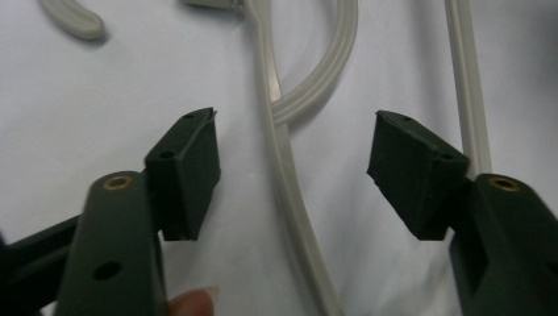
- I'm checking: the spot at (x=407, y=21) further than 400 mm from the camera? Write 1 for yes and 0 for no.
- 0
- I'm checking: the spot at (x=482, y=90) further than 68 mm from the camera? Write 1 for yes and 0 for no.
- 1
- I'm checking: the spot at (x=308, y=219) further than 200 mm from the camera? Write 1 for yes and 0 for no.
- 0
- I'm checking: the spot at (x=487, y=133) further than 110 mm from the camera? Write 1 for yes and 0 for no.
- 1
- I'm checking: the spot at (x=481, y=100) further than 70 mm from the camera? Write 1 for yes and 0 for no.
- 1
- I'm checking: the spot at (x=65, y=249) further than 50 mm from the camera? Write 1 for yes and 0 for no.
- 1
